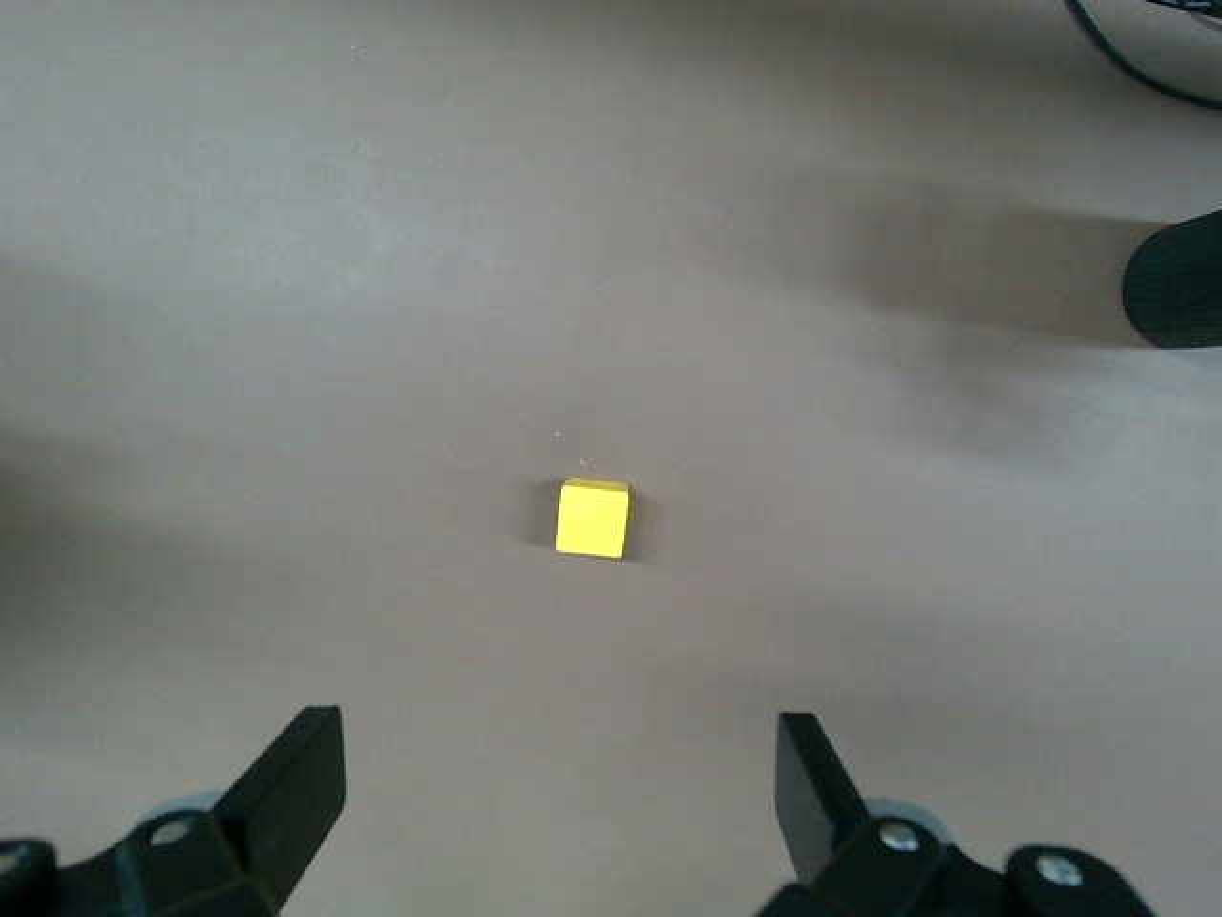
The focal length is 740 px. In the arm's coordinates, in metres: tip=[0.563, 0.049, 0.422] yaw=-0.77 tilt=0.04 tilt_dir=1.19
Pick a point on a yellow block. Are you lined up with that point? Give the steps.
Yellow block: at (592, 526)
Where the gripper would land: (604, 505)
Offset right in the picture ≈ -0.008 m
Offset up in the picture ≈ -0.015 m
Picture right, in the arm's axes = (cos(yaw), sin(yaw)) = (cos(-0.77), sin(-0.77)) = (0.718, -0.696)
Picture up, in the arm's axes = (-sin(yaw), cos(yaw)) = (0.696, 0.718)
Move = offset right × picture right + offset up × picture up = -0.008 × (0.718, -0.696) + (-0.015) × (0.696, 0.718) = (-0.016, -0.005) m
Target = tip + move = (0.563, 0.049) + (-0.016, -0.005) = (0.547, 0.044) m
Distance to move = √((-0.016)² + (-0.005)²) = 0.017 m
Lined up (within 0.02 m)? 0.017 < 0.02, so yes
